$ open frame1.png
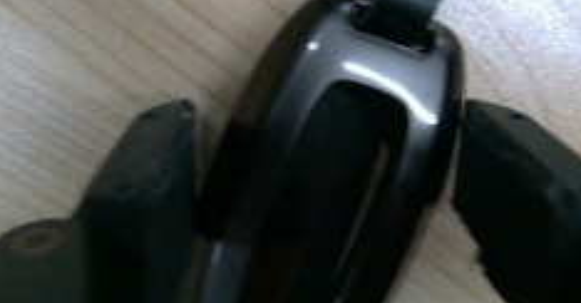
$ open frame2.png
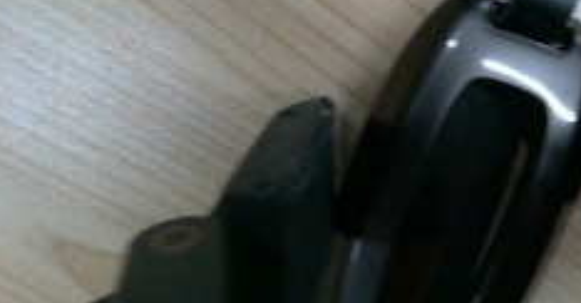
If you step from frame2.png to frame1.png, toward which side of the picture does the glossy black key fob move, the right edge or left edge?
Left edge.
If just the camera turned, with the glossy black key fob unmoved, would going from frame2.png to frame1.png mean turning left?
No.
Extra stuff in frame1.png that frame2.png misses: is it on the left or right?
Right.
